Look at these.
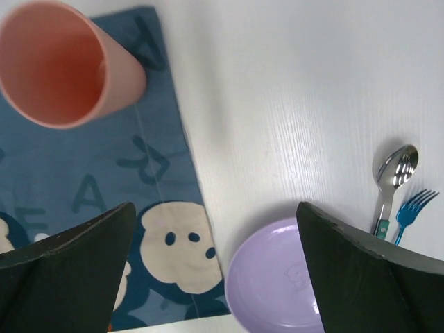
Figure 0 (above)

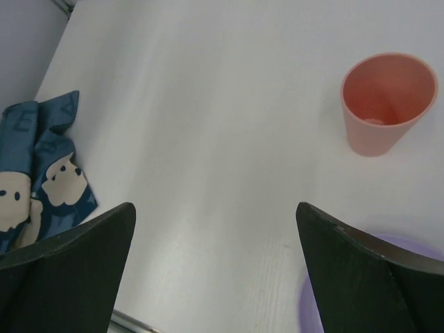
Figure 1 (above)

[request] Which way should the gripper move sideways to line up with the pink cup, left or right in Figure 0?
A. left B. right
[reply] A.
